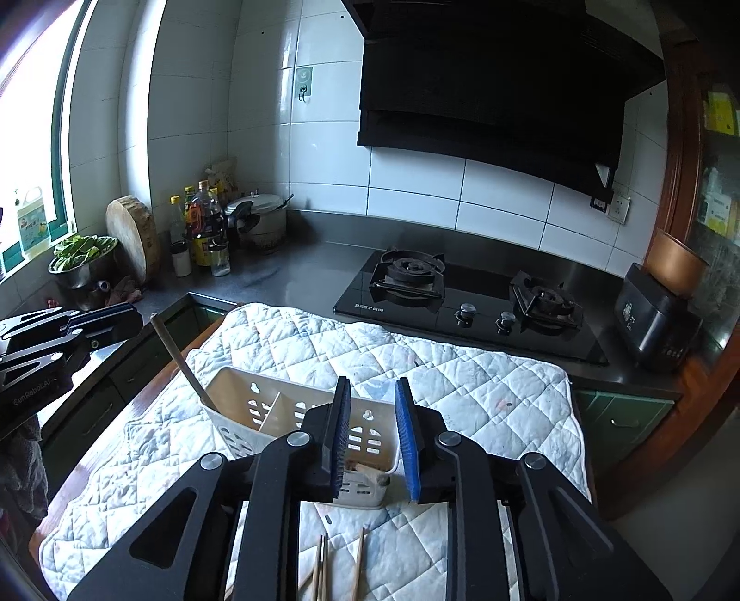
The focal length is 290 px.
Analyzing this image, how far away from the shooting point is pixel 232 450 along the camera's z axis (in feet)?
0.877

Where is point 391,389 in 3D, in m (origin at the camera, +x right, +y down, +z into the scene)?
(0.036, 0.120, 0.447)

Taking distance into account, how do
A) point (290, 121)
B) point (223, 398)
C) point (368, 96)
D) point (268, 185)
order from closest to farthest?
point (223, 398), point (368, 96), point (290, 121), point (268, 185)

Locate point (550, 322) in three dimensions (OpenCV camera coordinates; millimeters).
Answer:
(509, 21, 683)

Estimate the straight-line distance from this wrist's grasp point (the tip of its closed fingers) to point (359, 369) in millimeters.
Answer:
360

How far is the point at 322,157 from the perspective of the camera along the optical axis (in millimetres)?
928

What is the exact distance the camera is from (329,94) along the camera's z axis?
78.8cm

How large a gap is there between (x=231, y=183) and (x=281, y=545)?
50.68 inches

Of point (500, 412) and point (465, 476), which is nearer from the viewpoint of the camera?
point (465, 476)

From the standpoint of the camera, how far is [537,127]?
61.3 centimetres

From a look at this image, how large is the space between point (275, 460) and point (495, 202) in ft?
3.304

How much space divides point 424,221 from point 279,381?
85.8 centimetres

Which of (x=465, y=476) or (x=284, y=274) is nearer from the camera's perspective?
(x=465, y=476)

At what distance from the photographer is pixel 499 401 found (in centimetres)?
43.1

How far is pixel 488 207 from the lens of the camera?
0.874m

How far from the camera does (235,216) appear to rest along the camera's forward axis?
0.753 m

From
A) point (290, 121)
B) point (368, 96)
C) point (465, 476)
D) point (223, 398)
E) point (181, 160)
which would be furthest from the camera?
point (290, 121)

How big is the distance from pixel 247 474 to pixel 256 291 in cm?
72.5

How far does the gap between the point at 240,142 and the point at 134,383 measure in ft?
3.276

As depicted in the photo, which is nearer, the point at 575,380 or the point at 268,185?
the point at 575,380

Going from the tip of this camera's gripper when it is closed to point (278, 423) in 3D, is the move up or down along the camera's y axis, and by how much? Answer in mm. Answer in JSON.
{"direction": "down", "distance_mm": 73}

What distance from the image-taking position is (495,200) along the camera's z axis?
2.796 ft

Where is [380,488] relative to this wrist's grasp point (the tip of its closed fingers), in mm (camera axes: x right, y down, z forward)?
(11, 139, 121)

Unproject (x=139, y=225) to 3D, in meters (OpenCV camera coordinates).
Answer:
(-0.635, -0.247, 0.571)

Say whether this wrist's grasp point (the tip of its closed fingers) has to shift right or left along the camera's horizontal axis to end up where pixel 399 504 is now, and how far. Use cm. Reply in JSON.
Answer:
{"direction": "right", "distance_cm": 3.6}

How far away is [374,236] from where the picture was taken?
101.7 cm

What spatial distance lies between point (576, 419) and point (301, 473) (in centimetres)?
51.7
